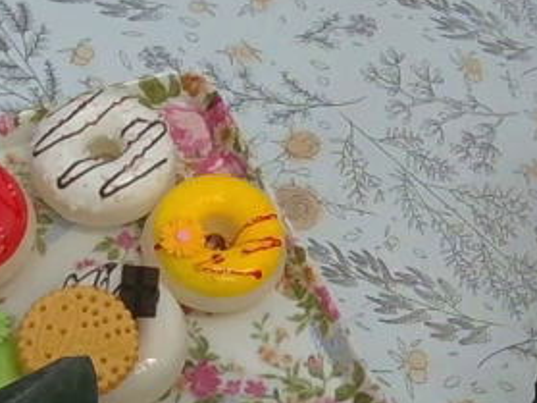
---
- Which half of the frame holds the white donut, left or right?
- Left
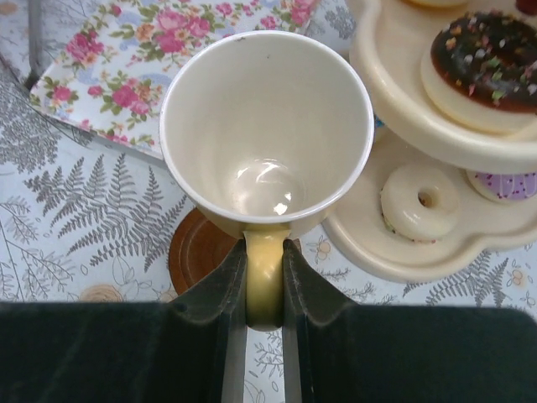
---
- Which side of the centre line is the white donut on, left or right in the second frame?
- Right
